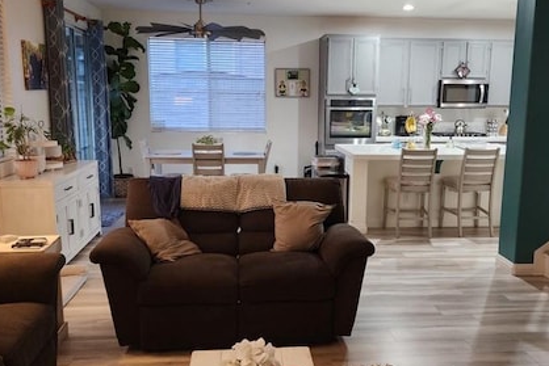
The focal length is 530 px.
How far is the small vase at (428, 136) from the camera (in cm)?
585.5
